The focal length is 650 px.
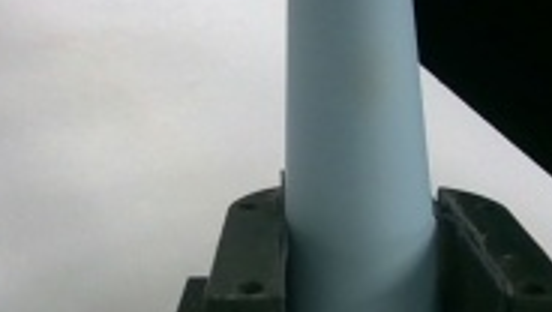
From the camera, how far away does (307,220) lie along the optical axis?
95 millimetres

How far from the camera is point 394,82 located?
9.6 cm

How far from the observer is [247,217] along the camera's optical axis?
9.7 cm

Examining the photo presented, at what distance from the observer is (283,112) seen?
0.33m

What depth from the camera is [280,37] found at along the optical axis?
1.309ft

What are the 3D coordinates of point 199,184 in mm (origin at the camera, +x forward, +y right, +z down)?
(247, -28, 11)

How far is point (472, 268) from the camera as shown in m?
0.09

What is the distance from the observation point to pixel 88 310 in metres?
0.18

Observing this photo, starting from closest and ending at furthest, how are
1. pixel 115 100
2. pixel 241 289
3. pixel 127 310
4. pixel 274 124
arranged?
pixel 241 289 < pixel 127 310 < pixel 115 100 < pixel 274 124

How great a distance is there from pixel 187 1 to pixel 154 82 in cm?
9.7

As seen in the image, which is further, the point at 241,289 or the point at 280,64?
the point at 280,64

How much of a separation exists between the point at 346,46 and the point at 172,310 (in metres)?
0.12

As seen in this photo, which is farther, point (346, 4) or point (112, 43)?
point (112, 43)

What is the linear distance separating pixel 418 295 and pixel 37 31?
219mm

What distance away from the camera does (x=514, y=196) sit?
390mm

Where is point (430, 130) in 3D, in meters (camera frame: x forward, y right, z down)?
(0.404, 0.097, -0.016)

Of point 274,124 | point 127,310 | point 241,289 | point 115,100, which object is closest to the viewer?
point 241,289

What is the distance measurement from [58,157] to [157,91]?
0.07 m

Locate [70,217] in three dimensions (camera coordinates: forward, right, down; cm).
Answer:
(20.0, -6.2, 1.9)

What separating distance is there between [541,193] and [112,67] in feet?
0.94

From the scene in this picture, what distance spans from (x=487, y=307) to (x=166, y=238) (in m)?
0.15

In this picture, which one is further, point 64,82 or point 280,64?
point 280,64

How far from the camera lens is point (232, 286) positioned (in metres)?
0.08
